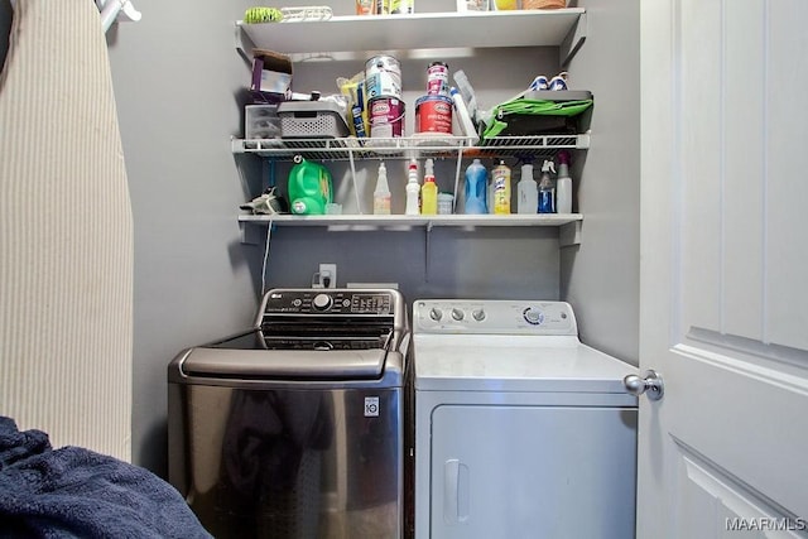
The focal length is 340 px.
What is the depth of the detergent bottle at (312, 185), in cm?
161.8
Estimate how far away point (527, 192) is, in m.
1.615
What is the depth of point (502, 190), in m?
1.596
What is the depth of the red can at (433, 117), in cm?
150.7
